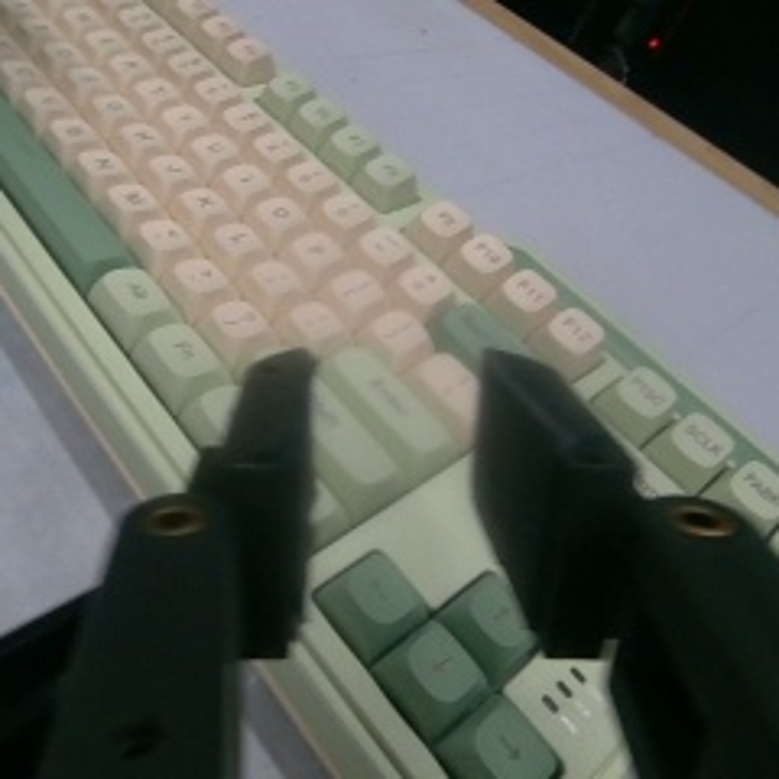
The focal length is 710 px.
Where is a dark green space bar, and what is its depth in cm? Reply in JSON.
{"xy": [79, 238], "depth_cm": 19.5}
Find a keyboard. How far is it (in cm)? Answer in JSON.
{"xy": [199, 225], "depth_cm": 21.1}
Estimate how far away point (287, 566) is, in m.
0.08
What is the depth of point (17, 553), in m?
0.16
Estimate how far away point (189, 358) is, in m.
0.17
